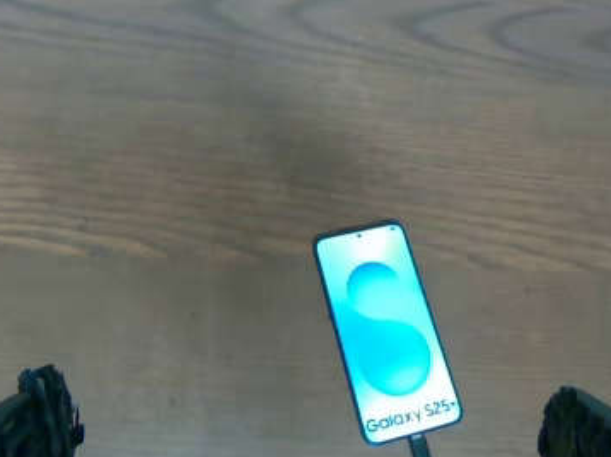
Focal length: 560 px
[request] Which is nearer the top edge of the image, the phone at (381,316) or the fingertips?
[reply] the phone at (381,316)
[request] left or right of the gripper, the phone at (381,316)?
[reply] right
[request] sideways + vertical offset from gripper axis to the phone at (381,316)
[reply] right 5.6 cm and down 17.7 cm
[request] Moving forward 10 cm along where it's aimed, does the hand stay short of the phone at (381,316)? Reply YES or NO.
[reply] YES
